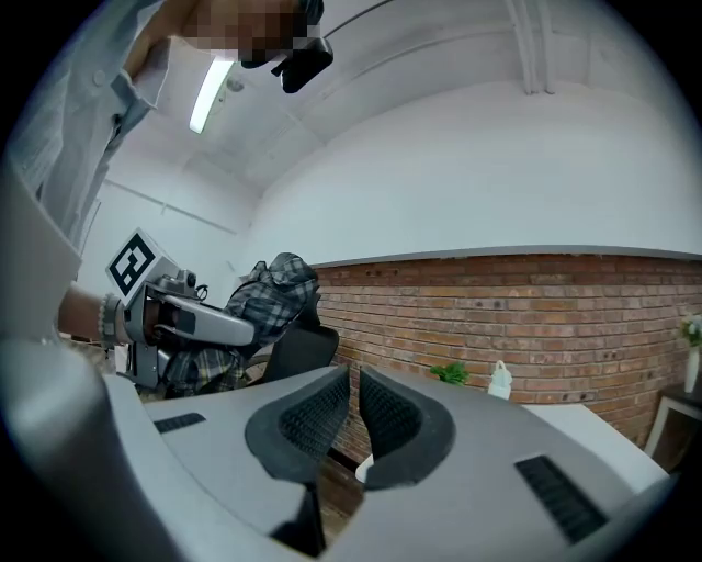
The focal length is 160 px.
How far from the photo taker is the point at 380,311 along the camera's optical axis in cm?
103.6

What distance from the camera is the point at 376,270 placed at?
44.54 inches

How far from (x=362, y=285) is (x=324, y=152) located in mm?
1844

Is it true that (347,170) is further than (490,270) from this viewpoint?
Yes

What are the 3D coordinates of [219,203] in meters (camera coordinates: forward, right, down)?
(2.193, -2.222, -1.302)

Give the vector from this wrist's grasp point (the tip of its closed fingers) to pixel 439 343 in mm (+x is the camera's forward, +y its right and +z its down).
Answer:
(672, 461, 271)

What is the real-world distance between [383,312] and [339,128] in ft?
6.971

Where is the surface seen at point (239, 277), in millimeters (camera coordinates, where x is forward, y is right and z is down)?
(2401, -1839, -65)

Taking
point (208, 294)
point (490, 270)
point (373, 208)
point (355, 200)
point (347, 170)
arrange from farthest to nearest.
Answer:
point (208, 294)
point (347, 170)
point (355, 200)
point (373, 208)
point (490, 270)

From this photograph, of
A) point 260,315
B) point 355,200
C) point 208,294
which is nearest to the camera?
point 260,315

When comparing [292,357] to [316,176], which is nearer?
[292,357]

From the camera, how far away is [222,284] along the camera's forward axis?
228.1 cm

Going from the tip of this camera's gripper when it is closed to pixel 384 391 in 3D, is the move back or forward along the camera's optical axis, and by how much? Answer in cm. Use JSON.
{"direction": "back", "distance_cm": 3.0}

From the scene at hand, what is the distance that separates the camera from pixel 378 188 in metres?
1.098

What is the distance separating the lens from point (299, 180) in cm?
193.4

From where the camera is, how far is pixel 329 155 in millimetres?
1668

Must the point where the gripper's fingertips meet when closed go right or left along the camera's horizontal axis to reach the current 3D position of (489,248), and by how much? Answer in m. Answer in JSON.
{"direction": "right", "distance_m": 0.652}

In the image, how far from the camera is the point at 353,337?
1.104 metres

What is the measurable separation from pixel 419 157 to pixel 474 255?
31.04 inches

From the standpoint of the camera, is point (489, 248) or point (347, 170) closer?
point (489, 248)

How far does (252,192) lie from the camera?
266.4cm

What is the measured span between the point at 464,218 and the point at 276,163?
8.847ft

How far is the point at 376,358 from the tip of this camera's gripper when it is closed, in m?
0.971

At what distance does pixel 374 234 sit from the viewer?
1.024 meters

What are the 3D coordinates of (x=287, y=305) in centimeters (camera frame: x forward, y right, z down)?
(19.9, -8.1, 3.1)

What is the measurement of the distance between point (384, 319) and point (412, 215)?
2.136 ft

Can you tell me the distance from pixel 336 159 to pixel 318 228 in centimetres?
88.1
